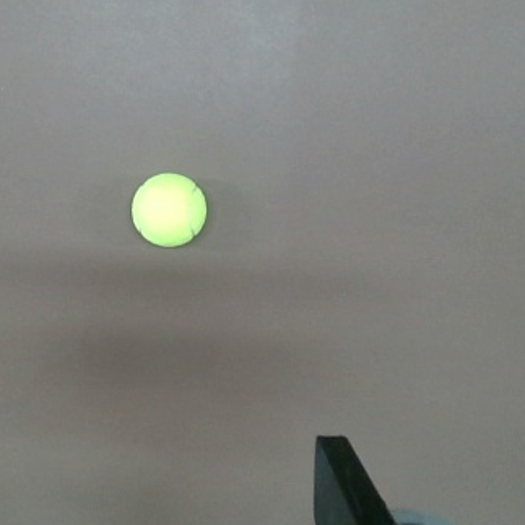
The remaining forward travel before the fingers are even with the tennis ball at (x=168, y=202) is 384 mm.
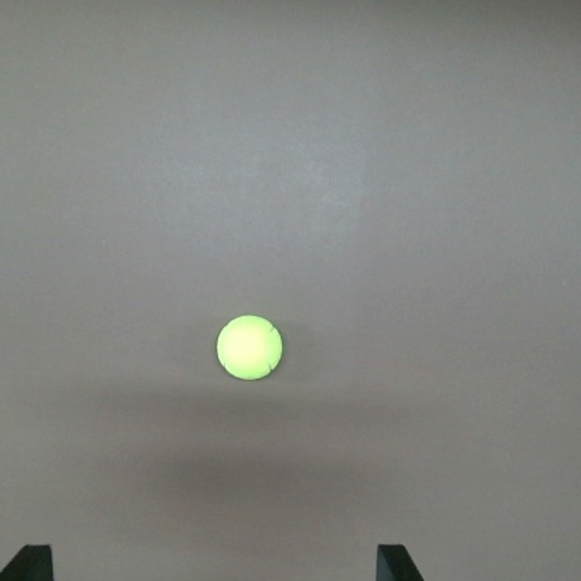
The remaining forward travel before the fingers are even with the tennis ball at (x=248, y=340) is 384 mm.
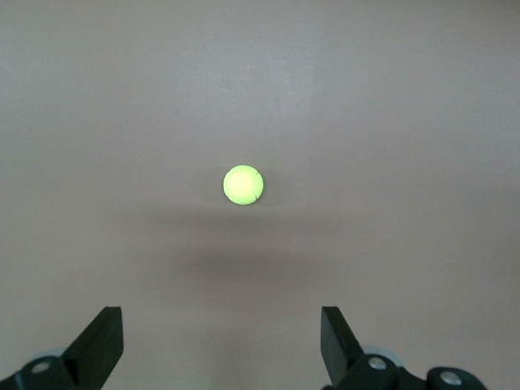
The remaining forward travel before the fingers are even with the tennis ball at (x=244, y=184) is 383 mm.
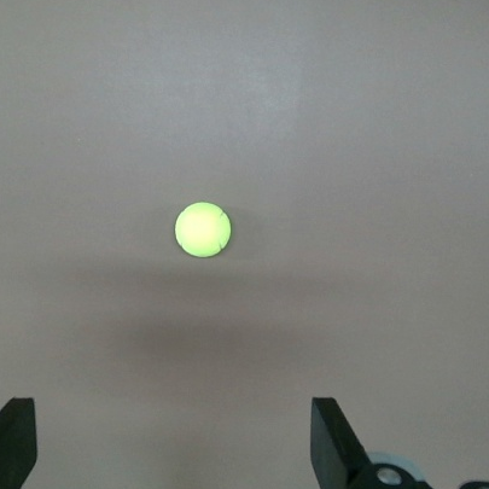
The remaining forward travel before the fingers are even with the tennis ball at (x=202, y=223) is 384 mm.
